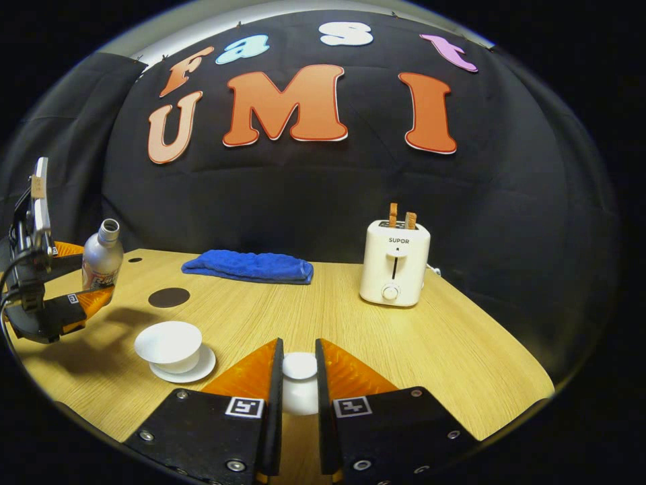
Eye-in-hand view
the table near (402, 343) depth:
26.7 centimetres
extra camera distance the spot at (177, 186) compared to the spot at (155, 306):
25.0 centimetres
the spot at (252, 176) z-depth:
53.0 centimetres
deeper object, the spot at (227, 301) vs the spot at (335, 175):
The spot at (335, 175)
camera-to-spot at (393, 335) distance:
28.8 centimetres
